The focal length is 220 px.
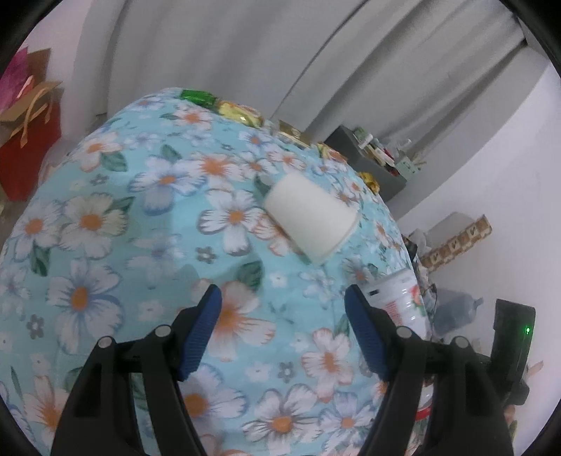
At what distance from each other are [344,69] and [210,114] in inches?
34.92

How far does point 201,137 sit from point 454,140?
1.746 metres

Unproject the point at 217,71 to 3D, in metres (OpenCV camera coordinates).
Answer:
(-0.279, -0.733, 0.715)

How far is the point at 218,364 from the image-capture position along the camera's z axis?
0.132 meters

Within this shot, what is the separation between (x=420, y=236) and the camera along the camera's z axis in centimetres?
164.1

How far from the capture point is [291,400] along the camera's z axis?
140 millimetres

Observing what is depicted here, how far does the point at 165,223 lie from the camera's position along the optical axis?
0.557 feet

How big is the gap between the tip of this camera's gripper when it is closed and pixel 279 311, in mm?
64

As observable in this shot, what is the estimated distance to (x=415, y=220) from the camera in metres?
1.560

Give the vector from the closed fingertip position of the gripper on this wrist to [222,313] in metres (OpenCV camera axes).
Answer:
(-0.045, 0.023, 0.027)

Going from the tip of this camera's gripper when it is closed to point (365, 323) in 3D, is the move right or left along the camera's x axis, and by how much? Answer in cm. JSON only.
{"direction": "right", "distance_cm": 3.8}

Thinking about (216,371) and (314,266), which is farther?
(314,266)

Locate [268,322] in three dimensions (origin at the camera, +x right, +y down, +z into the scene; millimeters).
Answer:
(-11, 71, 174)

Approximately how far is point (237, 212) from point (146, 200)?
95mm

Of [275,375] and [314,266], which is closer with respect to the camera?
[275,375]

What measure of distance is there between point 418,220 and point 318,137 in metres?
1.116

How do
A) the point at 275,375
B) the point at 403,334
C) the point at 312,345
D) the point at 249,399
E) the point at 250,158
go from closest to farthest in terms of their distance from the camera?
the point at 403,334, the point at 249,399, the point at 275,375, the point at 312,345, the point at 250,158

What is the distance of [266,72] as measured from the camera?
0.768 meters

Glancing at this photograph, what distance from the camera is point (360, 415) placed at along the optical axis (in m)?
0.157

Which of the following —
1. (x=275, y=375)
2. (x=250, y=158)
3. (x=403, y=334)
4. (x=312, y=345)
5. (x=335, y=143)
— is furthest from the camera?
(x=335, y=143)

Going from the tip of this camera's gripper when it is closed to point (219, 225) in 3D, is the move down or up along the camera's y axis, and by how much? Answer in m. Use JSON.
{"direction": "up", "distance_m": 0.048}

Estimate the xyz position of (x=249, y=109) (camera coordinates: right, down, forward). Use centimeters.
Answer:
(-6.2, -24.9, 36.3)

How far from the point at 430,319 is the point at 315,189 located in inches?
71.97

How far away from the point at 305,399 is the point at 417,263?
1.716m

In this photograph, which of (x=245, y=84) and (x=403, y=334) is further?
(x=245, y=84)

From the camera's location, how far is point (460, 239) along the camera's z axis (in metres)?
1.345

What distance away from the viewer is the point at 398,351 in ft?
0.215
